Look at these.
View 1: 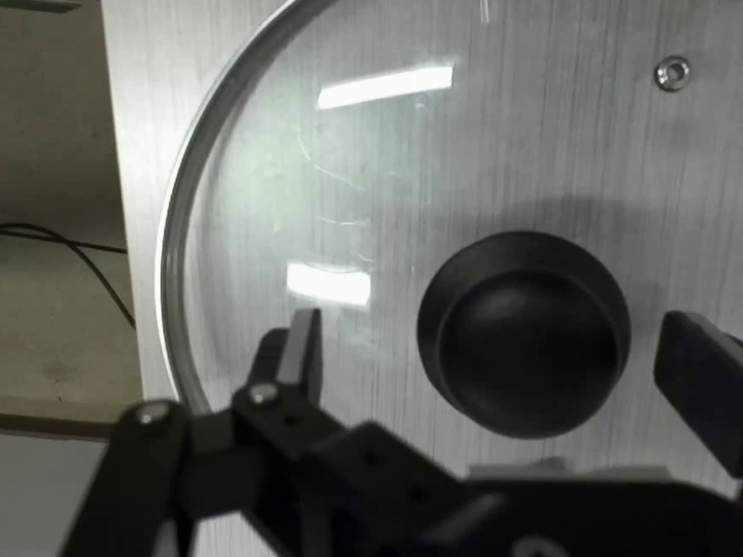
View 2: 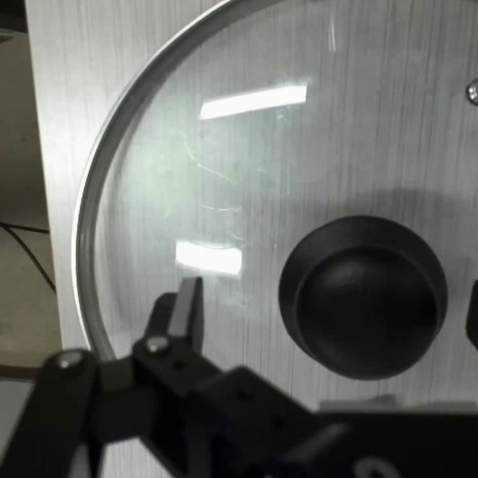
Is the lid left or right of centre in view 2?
right
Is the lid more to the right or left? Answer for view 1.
right
